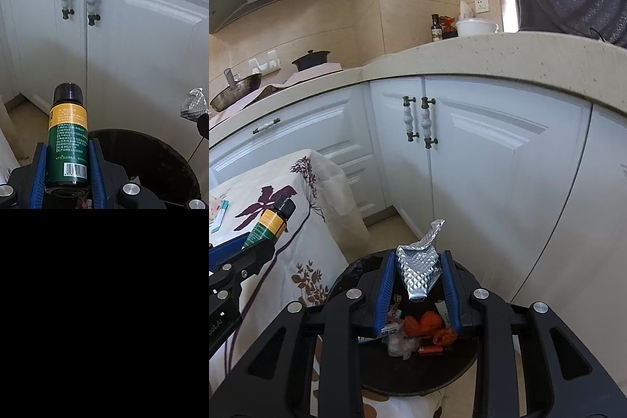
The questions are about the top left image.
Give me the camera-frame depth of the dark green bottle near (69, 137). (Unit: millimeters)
Estimated at 112 mm.
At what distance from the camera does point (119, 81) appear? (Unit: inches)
20 in from the camera.
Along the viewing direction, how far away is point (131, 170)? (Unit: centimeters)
Looks like 43 cm.
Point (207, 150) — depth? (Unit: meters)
It's 0.45 m away.
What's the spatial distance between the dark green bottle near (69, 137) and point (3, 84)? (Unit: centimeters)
85 cm or so.
